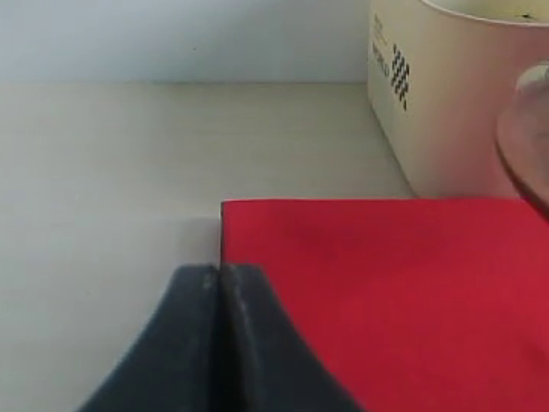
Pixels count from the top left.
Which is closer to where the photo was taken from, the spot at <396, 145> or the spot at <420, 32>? Looking at the spot at <396, 145> and the spot at <420, 32>, the camera sits closer to the spot at <420, 32>.
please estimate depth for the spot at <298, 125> Relative to the camera, the spot at <298, 125> sits at a depth of 60 centimeters.
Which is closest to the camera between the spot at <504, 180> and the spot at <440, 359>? When the spot at <504, 180> and the spot at <440, 359> are compared by distance to the camera, the closer is the spot at <440, 359>.
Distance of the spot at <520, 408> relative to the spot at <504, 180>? The distance separating the spot at <504, 180> and the spot at <520, 408> is roughly 16 centimeters.
